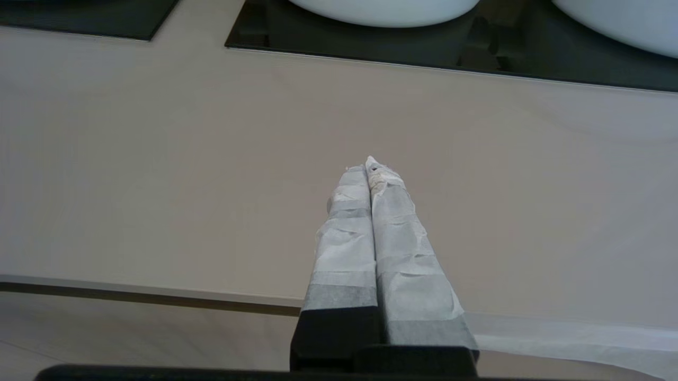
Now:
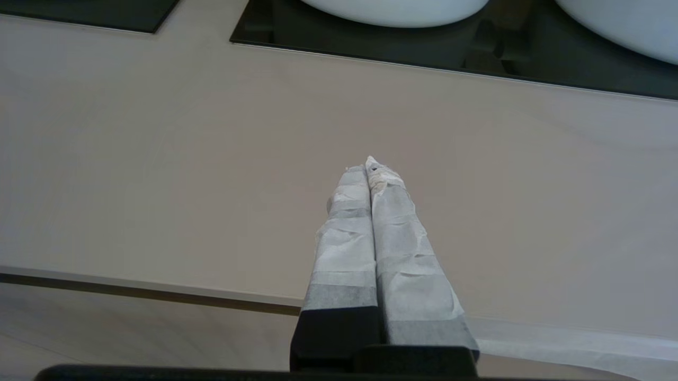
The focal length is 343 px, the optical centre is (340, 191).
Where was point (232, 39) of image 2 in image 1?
[227, 44]
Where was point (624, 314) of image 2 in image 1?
[627, 309]
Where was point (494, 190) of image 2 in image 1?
[492, 187]
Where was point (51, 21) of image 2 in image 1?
[47, 32]
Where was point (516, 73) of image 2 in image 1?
[512, 70]
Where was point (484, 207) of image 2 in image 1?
[483, 204]
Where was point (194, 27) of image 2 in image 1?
[189, 33]
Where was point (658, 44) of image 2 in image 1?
[655, 36]
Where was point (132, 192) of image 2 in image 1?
[128, 198]
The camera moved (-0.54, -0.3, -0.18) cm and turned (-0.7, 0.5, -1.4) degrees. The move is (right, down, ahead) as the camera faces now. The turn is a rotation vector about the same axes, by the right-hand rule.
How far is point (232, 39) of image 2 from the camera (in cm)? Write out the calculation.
In image 1: (227, 44)
Lens distortion: small
With the camera's turn undone = (227, 44) rotated by (0.7, -0.5, 1.4) degrees = (227, 36)
Shift in x = 227 − 232 = -5 px, too small to triangulate
Depth ≈ 37.0 cm
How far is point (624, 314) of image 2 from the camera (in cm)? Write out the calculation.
In image 1: (627, 309)
Lens distortion: small
With the camera's turn undone = (627, 309) rotated by (0.7, -0.5, 1.4) degrees = (618, 310)
Shift in x = 618 − 624 = -6 px, too small to triangulate
Depth ≈ 23.2 cm
